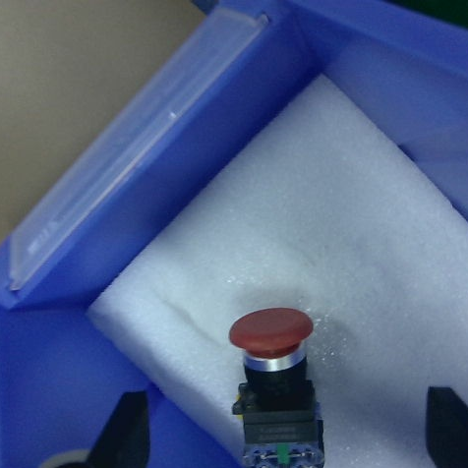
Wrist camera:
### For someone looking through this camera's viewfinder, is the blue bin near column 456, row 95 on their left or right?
Right.

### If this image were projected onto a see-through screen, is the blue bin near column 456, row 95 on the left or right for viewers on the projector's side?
Right.

